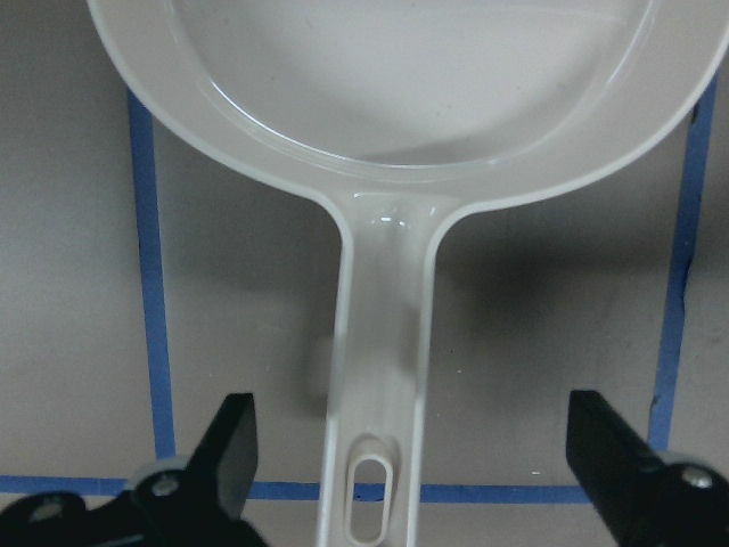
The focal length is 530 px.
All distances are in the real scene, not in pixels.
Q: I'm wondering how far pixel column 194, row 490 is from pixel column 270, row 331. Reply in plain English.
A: Taking depth into account, pixel column 270, row 331 and pixel column 194, row 490 are 6 inches apart.
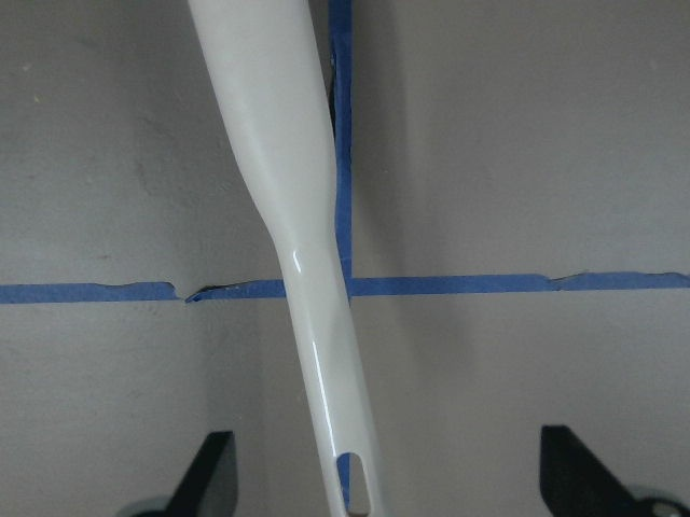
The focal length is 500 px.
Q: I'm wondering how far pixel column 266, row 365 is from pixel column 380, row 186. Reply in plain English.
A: Taking depth into account, pixel column 380, row 186 and pixel column 266, row 365 are 4 inches apart.
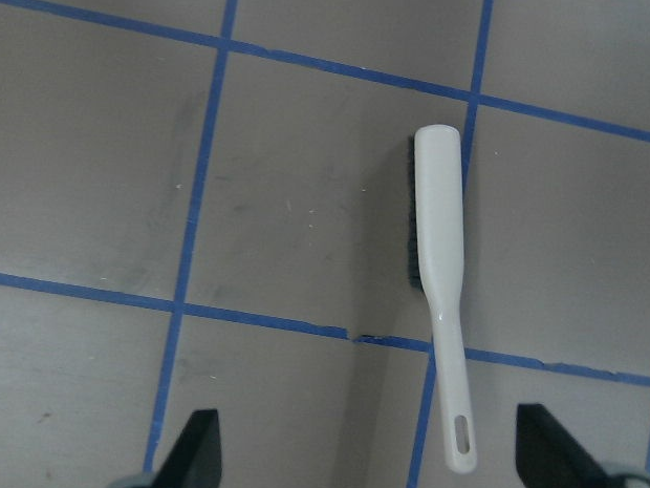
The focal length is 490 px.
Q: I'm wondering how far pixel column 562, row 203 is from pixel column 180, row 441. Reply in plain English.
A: Taking depth into account, pixel column 180, row 441 and pixel column 562, row 203 are 18 inches apart.
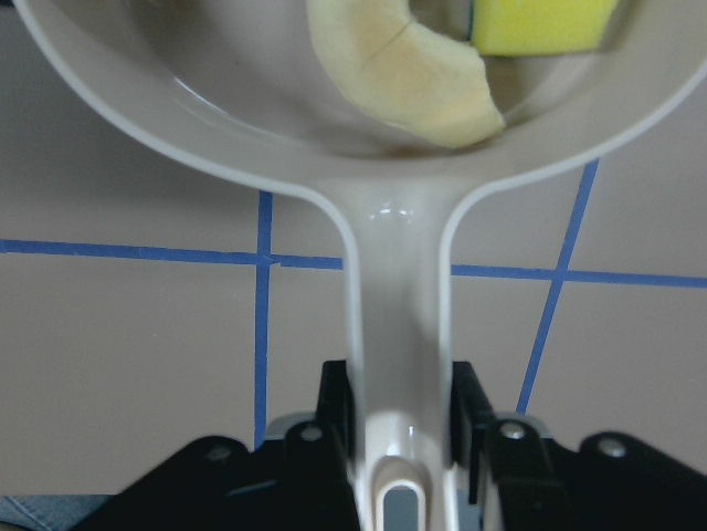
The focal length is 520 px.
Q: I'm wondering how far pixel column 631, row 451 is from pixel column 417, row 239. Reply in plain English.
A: Taking depth into account, pixel column 417, row 239 and pixel column 631, row 451 are 3 inches apart.
